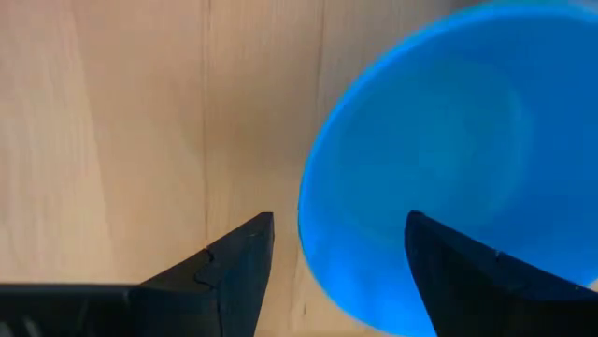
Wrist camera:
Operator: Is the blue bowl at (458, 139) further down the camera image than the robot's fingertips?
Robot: no
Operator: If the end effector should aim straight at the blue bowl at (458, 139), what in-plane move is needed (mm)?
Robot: right by 59 millimeters, up by 23 millimeters
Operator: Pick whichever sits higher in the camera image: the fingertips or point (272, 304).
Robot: the fingertips
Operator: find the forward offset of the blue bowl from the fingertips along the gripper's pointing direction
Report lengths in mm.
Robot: about 34 millimeters
